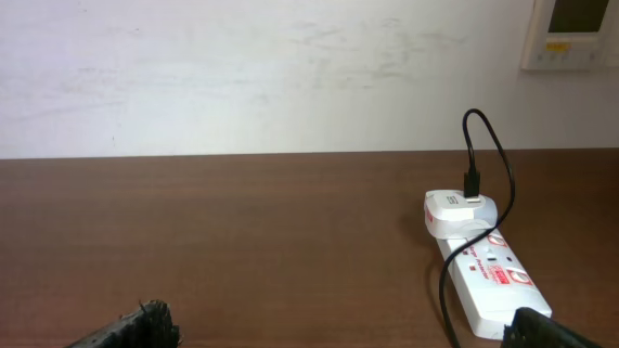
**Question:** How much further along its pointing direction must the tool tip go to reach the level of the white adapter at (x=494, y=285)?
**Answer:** Close to 17.2 cm.

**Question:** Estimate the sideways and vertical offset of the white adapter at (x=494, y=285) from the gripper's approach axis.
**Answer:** It's 13.0 cm to the right and 12.8 cm down.

